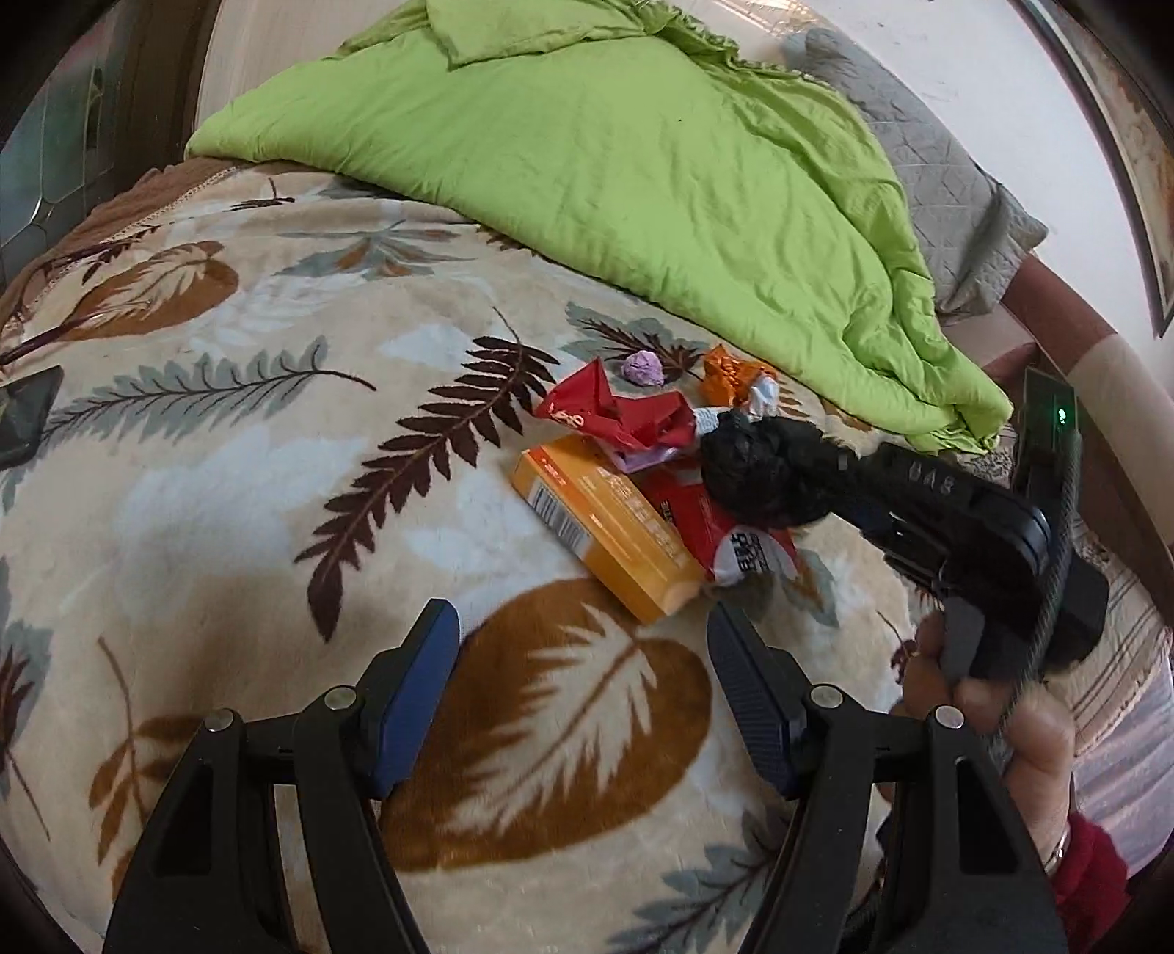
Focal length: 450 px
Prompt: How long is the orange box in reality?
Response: Approximately 4.0 in.

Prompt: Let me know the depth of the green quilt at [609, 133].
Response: Approximately 15.2 in.

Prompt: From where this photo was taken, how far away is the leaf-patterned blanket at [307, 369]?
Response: Approximately 8.0 in.

